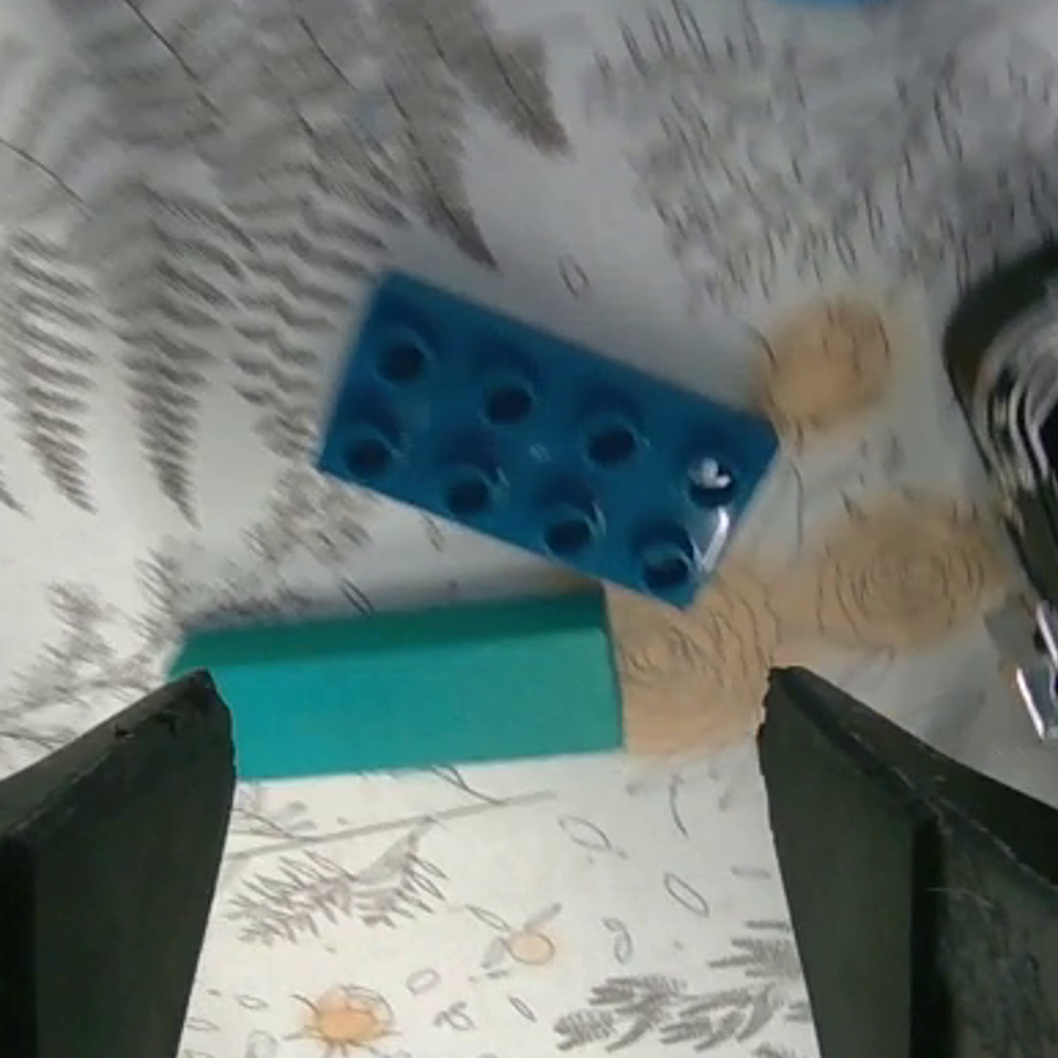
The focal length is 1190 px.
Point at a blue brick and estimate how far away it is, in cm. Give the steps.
Pixel: (502, 426)
Endpoints: (350, 366), (739, 522)
Size in pixels = √((739 − 350)² + (522 − 366)²) = 419 px
Real size ≈ 6.2 cm
Depth = focal length × real size / size in pixels = 1190 × 6.2 / 419 = 17.6 cm
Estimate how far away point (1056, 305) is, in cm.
13.8
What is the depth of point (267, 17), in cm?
15.9
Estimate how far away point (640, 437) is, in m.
0.17
